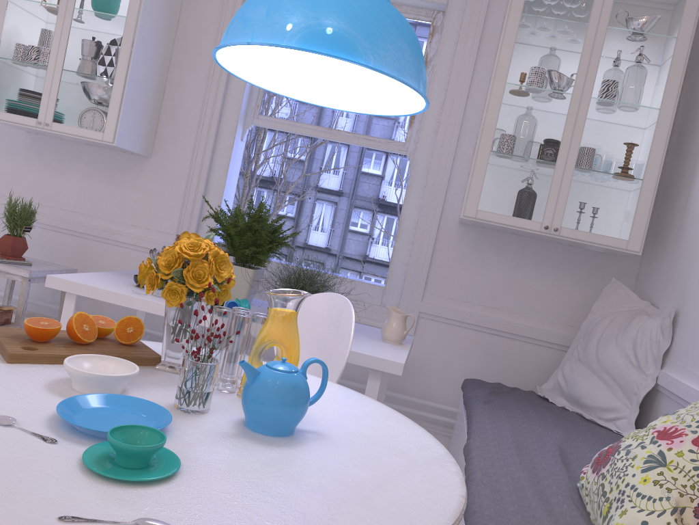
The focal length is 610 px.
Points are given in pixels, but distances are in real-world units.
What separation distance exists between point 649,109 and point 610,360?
1135mm

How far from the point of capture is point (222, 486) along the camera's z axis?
36.9 inches

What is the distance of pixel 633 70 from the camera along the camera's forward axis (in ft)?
8.92

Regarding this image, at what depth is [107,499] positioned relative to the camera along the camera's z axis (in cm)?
82

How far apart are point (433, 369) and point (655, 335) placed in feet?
3.70

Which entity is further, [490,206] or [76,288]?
[490,206]

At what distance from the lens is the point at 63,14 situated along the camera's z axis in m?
3.15

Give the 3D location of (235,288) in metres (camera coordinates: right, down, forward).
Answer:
(-0.53, 0.12, 2.83)

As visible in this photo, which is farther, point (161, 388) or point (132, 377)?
point (161, 388)

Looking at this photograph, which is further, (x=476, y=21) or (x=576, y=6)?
(x=476, y=21)

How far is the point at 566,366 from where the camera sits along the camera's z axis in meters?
2.87

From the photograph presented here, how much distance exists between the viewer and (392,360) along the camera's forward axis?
2.28 meters

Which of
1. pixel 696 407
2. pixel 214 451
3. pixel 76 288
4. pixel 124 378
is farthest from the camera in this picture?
pixel 76 288

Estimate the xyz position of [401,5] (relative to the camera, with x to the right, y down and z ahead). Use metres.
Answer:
(0.29, -1.44, 3.40)

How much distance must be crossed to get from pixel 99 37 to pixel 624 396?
3.05m

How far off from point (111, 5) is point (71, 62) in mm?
362

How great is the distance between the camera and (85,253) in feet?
11.7

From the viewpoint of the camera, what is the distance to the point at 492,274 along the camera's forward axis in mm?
3214

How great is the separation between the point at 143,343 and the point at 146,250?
79.8 inches

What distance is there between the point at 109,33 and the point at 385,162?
3889 millimetres

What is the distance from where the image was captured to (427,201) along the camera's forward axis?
128 inches

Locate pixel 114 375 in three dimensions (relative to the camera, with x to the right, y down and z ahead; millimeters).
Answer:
(-464, 223, 1194)

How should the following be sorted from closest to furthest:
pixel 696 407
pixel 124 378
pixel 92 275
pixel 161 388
1. pixel 124 378
2. pixel 161 388
3. pixel 696 407
4. pixel 92 275
